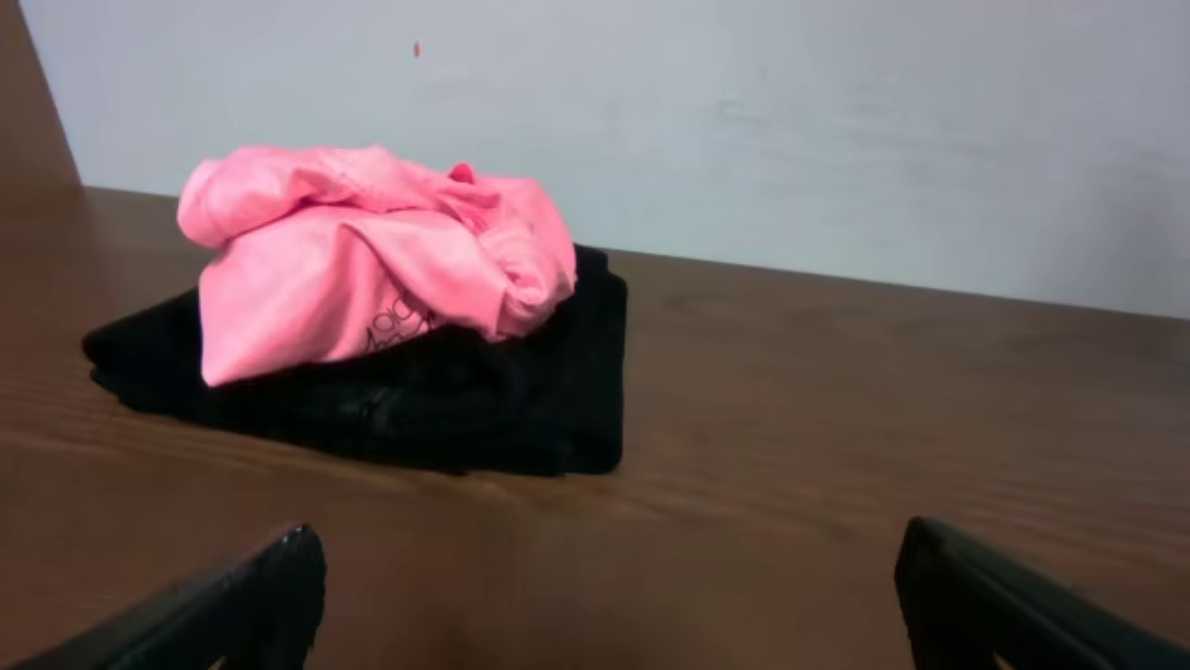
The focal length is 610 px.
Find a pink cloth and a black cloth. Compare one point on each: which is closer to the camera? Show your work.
Pink cloth: at (378, 248), depth ≈ 27.9 cm
Black cloth: at (452, 402), depth ≈ 32.3 cm
Compare the depths: 27.9 < 32.3
Closer: pink cloth
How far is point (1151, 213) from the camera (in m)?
0.578
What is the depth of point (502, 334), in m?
0.319
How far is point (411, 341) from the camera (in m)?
0.341
